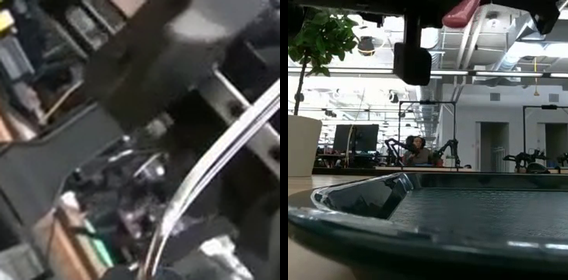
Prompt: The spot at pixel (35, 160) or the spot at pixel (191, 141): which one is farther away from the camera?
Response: The spot at pixel (35, 160)

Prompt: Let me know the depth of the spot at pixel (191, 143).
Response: 21.9 cm

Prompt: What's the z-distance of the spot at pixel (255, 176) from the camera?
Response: 20.6 cm

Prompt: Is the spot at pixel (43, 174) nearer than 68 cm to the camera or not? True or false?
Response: True

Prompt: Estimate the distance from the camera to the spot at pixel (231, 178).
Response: 21.1 cm

